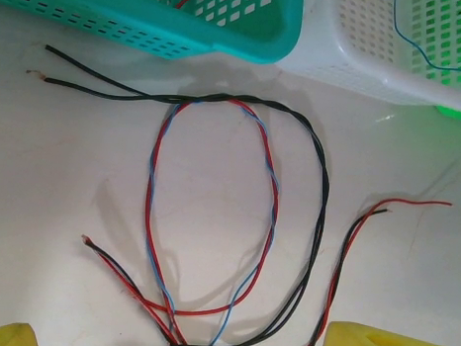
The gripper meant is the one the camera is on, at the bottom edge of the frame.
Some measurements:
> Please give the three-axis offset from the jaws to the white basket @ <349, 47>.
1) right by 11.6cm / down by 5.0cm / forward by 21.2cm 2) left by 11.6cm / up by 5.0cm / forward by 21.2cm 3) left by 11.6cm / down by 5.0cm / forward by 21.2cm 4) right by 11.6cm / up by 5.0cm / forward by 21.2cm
4)
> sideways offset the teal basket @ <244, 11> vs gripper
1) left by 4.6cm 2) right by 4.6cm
2)
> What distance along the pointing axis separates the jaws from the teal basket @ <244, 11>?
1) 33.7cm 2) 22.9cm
2)
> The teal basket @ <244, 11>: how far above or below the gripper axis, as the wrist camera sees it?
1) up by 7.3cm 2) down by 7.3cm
1)
